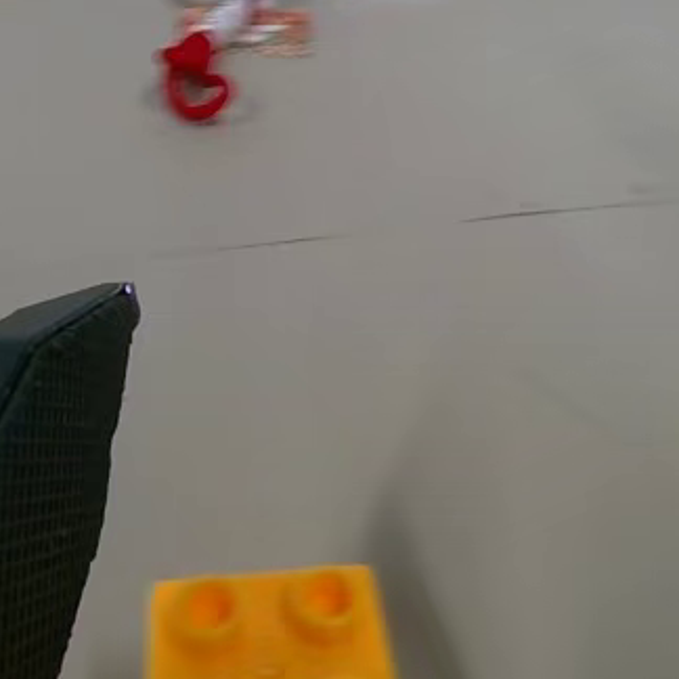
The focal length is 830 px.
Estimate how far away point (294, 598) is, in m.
0.119
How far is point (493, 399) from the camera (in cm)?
20.8
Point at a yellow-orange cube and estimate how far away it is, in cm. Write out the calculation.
Location: (279, 667)
Endpoints: (149, 664), (392, 664)
Apparent span = 392 - 149 = 243 px
Actual span ≈ 3.4 cm
Depth = focal length × actual span / apparent span = 830 × 3.4 / 243 = 11.6 cm
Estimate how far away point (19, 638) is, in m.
0.066
